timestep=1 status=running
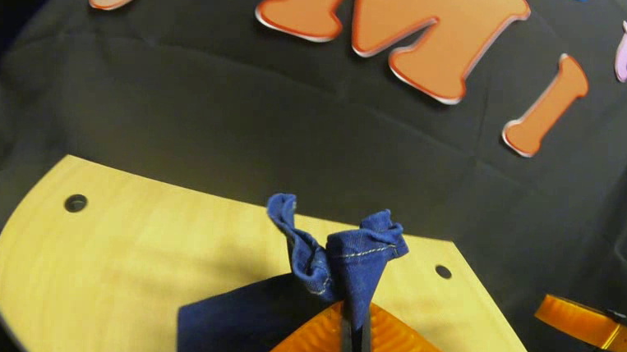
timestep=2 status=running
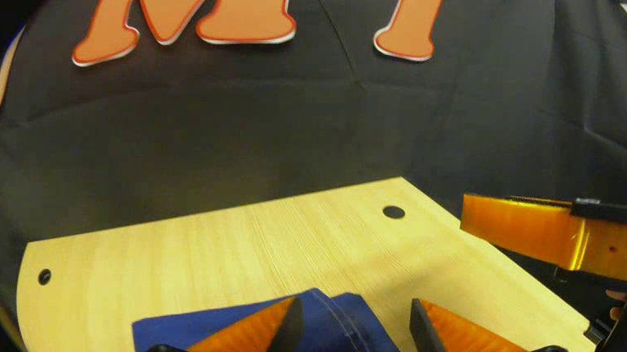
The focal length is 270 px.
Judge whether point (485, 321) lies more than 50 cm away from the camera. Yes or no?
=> No.
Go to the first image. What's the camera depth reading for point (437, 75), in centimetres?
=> Maybe 34 cm.
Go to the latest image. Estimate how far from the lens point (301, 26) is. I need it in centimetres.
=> Roughly 33 cm from the viewpoint.
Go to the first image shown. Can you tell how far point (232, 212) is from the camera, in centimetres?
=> 58 cm.
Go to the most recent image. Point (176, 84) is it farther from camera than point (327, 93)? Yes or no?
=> No.
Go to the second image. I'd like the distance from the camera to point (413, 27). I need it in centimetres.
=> About 37 cm from the camera.
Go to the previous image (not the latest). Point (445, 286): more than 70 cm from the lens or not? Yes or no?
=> No.
